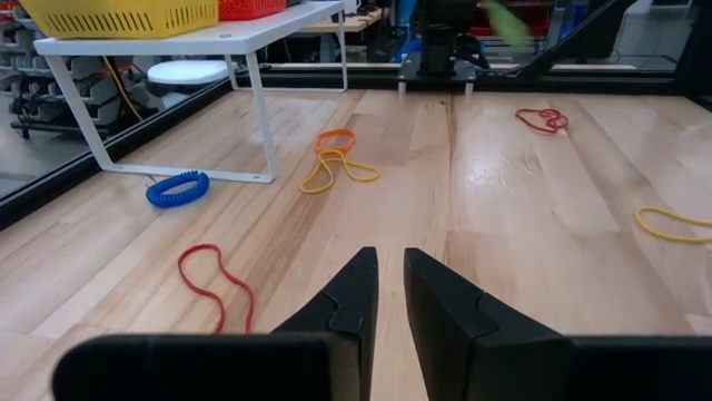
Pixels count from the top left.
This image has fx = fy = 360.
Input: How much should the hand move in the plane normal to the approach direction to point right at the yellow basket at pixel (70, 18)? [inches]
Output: left by 10.1 in, then up by 3.9 in
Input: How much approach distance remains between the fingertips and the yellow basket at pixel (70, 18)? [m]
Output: 0.242 m
